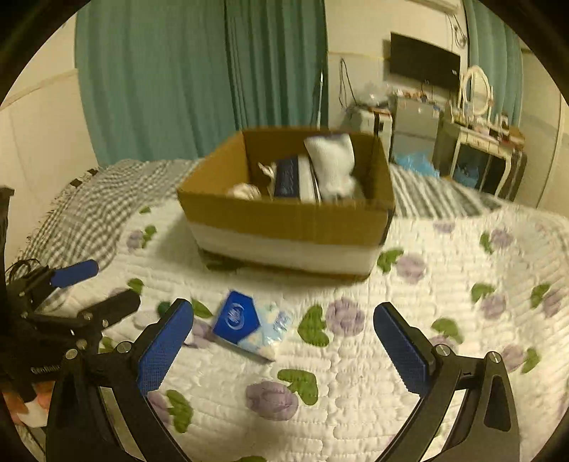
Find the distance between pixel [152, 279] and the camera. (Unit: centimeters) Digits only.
26.5
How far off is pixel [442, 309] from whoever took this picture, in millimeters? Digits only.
206
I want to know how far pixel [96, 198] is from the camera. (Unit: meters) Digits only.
0.343
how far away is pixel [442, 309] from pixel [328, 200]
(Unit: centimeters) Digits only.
19.7
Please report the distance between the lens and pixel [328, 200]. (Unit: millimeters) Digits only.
248
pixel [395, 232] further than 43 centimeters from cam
no
